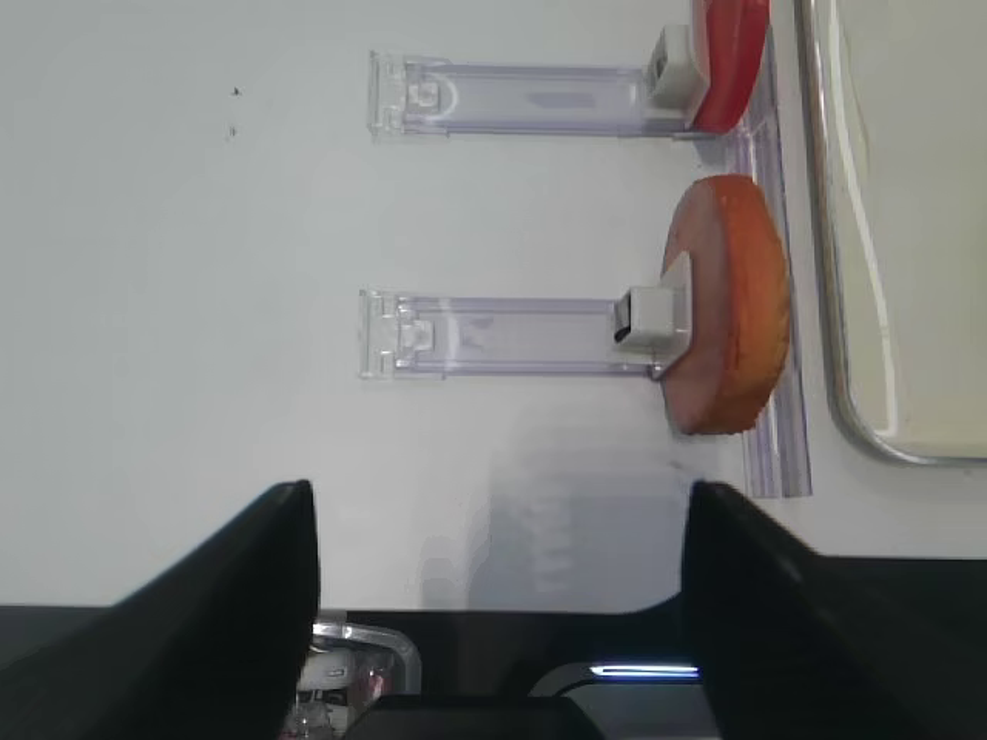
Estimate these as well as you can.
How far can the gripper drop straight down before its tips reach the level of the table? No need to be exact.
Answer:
8 inches
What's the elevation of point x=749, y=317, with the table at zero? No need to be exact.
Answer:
4 inches
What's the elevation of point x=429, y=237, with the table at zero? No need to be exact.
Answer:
0 inches
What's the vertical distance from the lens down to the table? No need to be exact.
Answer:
13 inches
